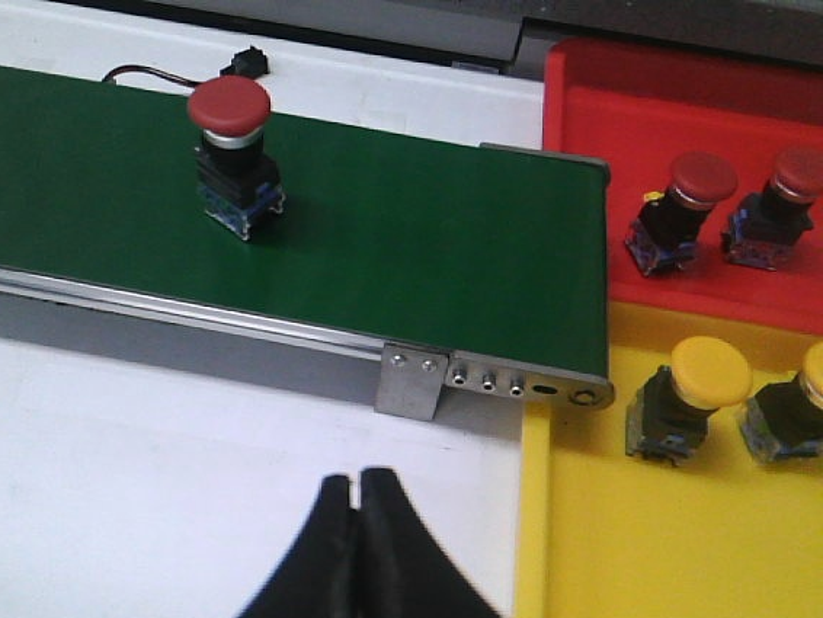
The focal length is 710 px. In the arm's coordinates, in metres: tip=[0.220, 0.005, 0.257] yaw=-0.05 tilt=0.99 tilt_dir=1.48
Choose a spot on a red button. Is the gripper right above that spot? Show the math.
Red button: at (230, 105)
Where the gripper would land: below the image
Offset right in the image ≈ -0.054 m
Offset up in the image ≈ 0.240 m
Image right, in the arm's axes = (cos(yaw), sin(yaw)) = (cos(-0.05), sin(-0.05)) = (0.999, -0.050)
Image up, in the arm's axes = (-sin(yaw), cos(yaw)) = (0.050, 0.999)
Move = offset right × image right + offset up × image up = -0.054 × (0.999, -0.050) + 0.240 × (0.050, 0.999) = (-0.042, 0.242) m
New position = tip + move = (0.220, 0.005) + (-0.042, 0.242) = (0.178, 0.247) m
Length of the move = √((-0.042)² + 0.242²) = 0.246 m
Lined up (within 0.02 m)? 0.246 ≥ 0.02, so no
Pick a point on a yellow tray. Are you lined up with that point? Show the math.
Yellow tray: at (669, 580)
Where the gripper would land: below the image
Offset right in the image ≈ 0.162 m
Offset up in the image ≈ 0.067 m
Image right, in the arm's axes = (cos(yaw), sin(yaw)) = (cos(-0.05), sin(-0.05)) = (0.999, -0.050)
Image up, in the arm's axes = (-sin(yaw), cos(yaw)) = (0.050, 0.999)
Move = offset right × image right + offset up × image up = 0.162 × (0.999, -0.050) + 0.067 × (0.050, 0.999) = (0.165, 0.059) m
New position = tip + move = (0.220, 0.005) + (0.165, 0.059) = (0.385, 0.064) m
Length of the move = √(0.165² + 0.059²) = 0.175 m
Lined up (within 0.02 m)? 0.175 ≥ 0.02, so no
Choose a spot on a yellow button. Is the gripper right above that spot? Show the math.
Yellow button: at (711, 371)
Where the gripper would land: below the image
Offset right in the image ≈ 0.171 m
Offset up in the image ≈ 0.140 m
Image right, in the arm's axes = (cos(yaw), sin(yaw)) = (cos(-0.05), sin(-0.05)) = (0.999, -0.050)
Image up, in the arm's axes = (-sin(yaw), cos(yaw)) = (0.050, 0.999)
Move = offset right × image right + offset up × image up = 0.171 × (0.999, -0.050) + 0.140 × (0.050, 0.999) = (0.178, 0.131) m
New position = tip + move = (0.220, 0.005) + (0.178, 0.131) = (0.398, 0.136) m
Length of the move = √(0.178² + 0.131²) = 0.221 m
Lined up (within 0.02 m)? 0.221 ≥ 0.02, so no
